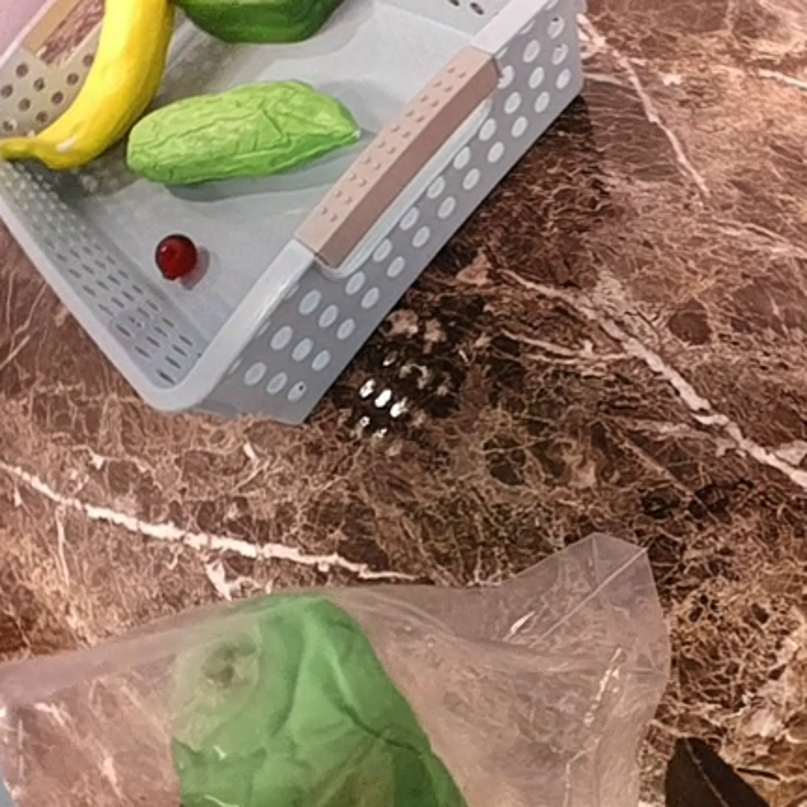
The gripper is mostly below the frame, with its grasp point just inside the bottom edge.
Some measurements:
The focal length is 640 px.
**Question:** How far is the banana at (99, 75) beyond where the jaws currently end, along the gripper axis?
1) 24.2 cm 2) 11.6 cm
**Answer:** 1) 24.2 cm

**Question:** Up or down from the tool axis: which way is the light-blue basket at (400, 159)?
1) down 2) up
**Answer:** 2) up

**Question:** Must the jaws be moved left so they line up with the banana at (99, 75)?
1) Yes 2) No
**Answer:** 1) Yes

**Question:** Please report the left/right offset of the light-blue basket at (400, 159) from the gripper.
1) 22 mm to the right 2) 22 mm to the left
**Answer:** 2) 22 mm to the left

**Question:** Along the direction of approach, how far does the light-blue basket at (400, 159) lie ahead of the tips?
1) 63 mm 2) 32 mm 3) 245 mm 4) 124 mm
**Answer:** 4) 124 mm

